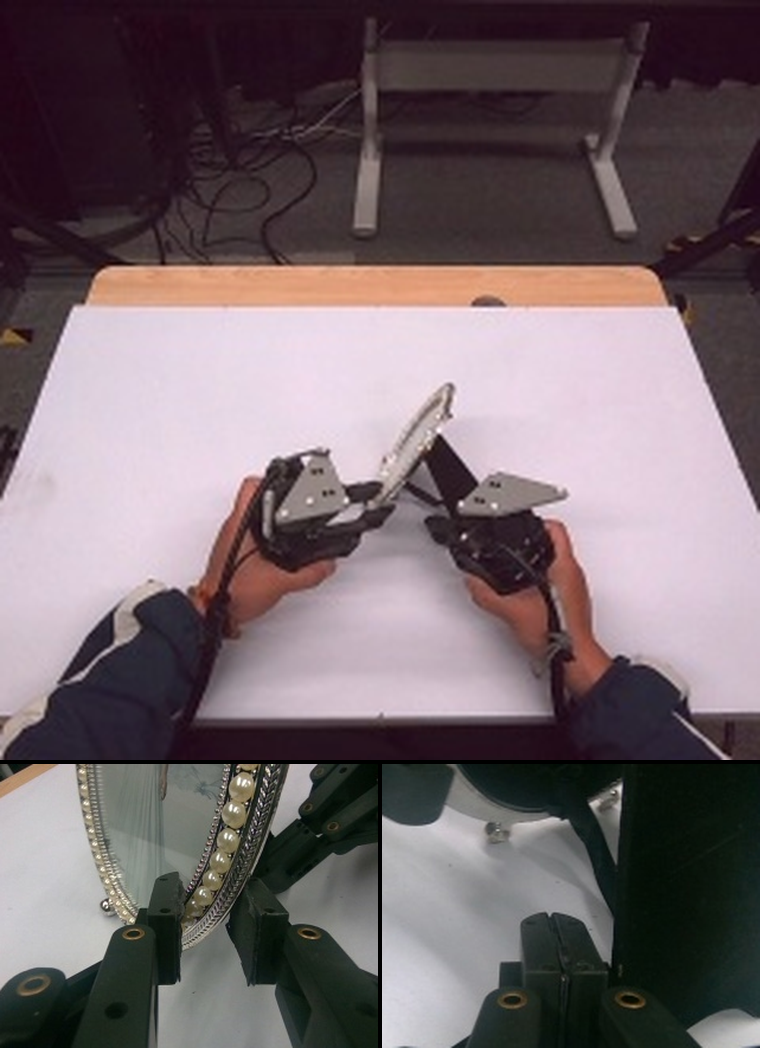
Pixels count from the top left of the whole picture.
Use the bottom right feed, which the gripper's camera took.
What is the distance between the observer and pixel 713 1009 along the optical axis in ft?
0.352

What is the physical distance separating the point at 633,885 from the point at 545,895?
0.060 metres

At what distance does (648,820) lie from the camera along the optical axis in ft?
0.301

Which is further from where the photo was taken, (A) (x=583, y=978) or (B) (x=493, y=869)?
(B) (x=493, y=869)

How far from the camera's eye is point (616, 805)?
185mm

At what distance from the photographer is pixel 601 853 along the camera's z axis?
0.473ft

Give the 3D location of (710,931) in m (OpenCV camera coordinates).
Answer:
(0.036, 0.007, 0.100)

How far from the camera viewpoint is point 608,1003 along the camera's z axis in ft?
0.223

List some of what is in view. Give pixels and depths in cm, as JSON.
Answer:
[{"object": "black stand", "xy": [715, 872], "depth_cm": 10.4}]

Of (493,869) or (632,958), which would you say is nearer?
(632,958)

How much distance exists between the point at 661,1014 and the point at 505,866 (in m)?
0.107

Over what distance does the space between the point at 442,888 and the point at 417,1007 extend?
5.2 cm

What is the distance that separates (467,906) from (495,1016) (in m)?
0.087

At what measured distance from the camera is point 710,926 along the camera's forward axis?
0.102 meters

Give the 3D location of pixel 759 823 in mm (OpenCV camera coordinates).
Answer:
(51, -22, 106)

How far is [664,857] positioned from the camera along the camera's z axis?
96 mm

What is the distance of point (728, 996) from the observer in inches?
4.30
